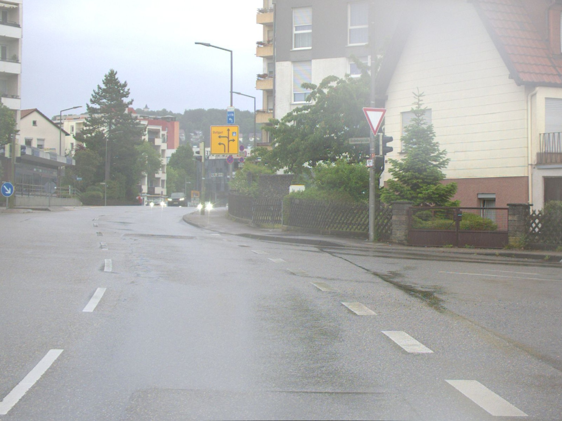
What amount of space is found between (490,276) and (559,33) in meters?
15.2

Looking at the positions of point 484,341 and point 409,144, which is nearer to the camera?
point 484,341

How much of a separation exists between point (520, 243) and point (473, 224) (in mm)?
2801

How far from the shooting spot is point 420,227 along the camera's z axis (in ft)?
102

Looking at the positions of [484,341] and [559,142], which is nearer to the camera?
[484,341]

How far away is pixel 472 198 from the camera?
35.1 m

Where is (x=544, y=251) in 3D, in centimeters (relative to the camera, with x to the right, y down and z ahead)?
(615, 96, 2798)

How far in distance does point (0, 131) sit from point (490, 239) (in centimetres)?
5081

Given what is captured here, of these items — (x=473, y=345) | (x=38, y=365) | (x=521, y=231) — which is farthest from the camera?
(x=521, y=231)

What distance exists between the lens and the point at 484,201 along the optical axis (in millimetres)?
34578

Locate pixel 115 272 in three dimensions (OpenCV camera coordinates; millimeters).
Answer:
(-2709, 1004, 19686)

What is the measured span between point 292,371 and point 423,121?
2820 centimetres

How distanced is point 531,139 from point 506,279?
45.8 feet

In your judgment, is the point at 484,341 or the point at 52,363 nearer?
the point at 52,363

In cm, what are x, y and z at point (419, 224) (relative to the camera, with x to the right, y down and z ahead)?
(359, 35, 3104)

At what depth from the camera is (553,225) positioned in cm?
3226

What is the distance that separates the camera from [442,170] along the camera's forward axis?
3184cm

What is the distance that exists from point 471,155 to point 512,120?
2096 millimetres

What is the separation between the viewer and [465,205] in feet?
104

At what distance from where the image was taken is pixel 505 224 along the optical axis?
1252 inches

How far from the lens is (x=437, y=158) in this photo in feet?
105

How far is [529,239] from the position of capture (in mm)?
28648

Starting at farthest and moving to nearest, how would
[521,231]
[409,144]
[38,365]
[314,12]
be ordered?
[314,12] → [409,144] → [521,231] → [38,365]
